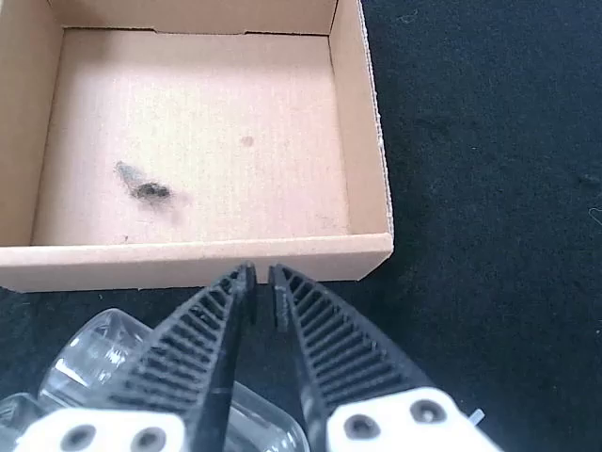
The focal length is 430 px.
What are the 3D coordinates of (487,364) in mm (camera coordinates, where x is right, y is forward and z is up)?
(87, 194, -65)

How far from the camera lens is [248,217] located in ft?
0.671

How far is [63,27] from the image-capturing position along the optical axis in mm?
234

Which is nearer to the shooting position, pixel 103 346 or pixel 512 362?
pixel 103 346

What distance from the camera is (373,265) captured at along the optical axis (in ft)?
0.542

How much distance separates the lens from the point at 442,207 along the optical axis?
219 millimetres

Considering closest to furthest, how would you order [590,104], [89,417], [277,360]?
[89,417]
[277,360]
[590,104]

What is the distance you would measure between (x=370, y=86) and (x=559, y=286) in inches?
5.32

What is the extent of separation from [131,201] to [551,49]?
26.0 cm

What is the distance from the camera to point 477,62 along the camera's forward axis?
254mm

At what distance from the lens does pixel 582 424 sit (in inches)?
7.39

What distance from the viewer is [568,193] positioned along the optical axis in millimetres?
228

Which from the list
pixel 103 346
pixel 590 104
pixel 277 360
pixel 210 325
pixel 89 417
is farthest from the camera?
pixel 590 104

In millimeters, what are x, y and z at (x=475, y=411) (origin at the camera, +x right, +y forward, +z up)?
(78, 185, -82)

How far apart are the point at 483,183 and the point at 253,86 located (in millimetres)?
133

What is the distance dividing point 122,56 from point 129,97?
0.027 m

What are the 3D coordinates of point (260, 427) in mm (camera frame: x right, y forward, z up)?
(-14, 168, -81)

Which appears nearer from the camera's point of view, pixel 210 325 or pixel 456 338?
pixel 210 325

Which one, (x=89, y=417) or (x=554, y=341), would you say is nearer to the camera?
(x=89, y=417)

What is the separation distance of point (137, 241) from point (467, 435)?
16.2 centimetres

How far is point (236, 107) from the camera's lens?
8.89 inches

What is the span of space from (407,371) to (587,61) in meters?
0.265

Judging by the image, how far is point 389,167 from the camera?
22.5 cm
